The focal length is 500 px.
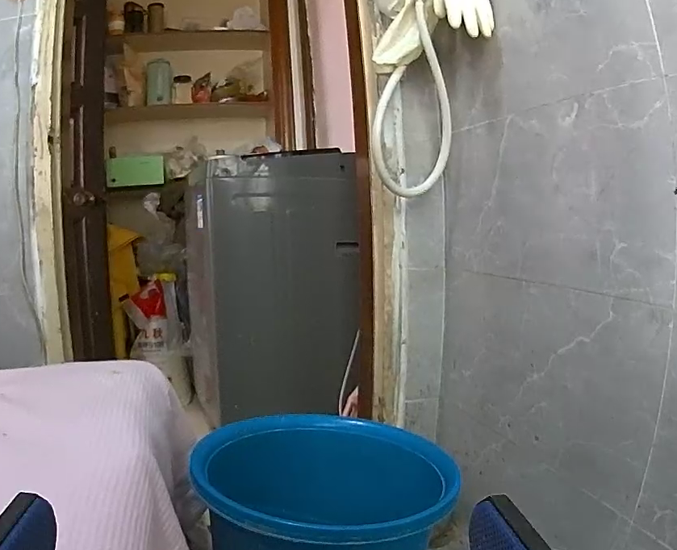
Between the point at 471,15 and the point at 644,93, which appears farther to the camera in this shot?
the point at 471,15

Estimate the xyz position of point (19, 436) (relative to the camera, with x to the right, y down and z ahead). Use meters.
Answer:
(-0.223, 0.109, 0.284)

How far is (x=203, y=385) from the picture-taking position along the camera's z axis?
5.115ft

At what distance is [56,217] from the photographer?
86.0 centimetres

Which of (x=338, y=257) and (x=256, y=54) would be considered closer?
(x=338, y=257)

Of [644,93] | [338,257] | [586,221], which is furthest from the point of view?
[338,257]

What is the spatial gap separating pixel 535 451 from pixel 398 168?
0.625 meters

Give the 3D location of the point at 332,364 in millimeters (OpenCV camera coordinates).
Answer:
(-17, 259, 1435)

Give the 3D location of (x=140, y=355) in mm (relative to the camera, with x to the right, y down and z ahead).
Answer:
(-736, 291, 1735)

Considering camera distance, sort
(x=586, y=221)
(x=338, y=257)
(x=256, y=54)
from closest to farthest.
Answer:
(x=586, y=221), (x=338, y=257), (x=256, y=54)

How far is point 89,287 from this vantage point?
1573 millimetres

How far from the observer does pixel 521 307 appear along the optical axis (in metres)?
0.833

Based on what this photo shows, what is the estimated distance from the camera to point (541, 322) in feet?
2.561

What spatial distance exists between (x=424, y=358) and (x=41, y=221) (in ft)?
2.814

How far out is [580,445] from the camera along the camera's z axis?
2.198 ft

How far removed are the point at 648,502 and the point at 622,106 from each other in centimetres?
52.3

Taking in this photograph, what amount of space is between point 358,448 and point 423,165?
26.94 inches

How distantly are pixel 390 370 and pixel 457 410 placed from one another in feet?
0.574

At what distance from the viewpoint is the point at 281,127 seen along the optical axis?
2.179 meters

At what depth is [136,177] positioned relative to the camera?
6.212ft

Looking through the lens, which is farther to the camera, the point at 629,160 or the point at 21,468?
the point at 629,160

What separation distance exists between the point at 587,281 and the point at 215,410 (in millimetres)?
1116

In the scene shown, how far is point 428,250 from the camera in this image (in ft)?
3.533
